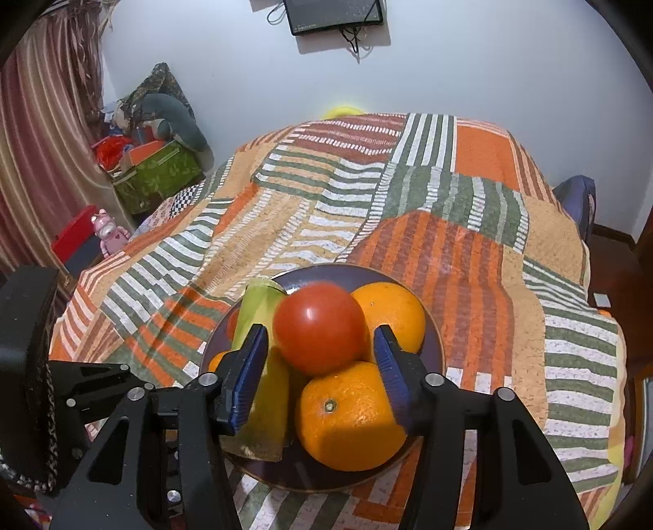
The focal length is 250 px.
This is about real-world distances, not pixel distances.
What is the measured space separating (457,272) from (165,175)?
148.8 centimetres

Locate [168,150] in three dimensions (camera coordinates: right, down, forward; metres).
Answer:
(-0.872, -0.695, 1.151)

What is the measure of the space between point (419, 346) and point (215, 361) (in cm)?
14.3

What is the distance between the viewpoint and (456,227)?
0.841 feet

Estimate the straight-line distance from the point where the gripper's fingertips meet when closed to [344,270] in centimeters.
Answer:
10.8

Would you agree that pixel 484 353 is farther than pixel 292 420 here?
Yes

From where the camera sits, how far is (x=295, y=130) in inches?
17.10

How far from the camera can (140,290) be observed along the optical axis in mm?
287

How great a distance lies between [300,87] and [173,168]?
0.849 metres

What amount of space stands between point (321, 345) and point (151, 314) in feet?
0.834

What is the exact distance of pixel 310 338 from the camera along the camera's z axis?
0.376ft

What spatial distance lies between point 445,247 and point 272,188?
10.11 inches

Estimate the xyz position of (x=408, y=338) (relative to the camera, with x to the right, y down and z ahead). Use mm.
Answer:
(54, 41, 142)

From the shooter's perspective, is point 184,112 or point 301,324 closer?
point 301,324

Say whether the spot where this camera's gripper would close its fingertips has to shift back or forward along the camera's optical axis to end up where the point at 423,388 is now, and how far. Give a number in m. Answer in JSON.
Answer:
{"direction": "back", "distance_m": 0.059}

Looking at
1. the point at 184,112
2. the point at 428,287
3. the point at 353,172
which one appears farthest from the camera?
the point at 184,112

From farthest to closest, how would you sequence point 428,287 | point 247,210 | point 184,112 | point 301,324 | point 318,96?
point 184,112 → point 318,96 → point 247,210 → point 428,287 → point 301,324

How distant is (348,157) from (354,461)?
0.397m

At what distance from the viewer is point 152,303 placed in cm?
26.4

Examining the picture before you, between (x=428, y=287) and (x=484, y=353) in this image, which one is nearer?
(x=484, y=353)

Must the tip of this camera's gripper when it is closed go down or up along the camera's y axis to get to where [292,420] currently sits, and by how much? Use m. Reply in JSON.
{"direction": "down", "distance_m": 0.051}

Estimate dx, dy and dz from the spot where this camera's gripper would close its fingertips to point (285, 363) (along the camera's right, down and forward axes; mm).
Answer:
(-20, 16, 6)

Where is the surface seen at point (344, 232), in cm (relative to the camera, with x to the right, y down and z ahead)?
(3.0, -4.6, 30.0)

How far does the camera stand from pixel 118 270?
30.0 cm

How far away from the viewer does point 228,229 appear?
1.044 feet

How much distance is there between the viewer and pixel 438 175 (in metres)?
0.313

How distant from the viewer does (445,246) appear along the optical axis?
248 mm
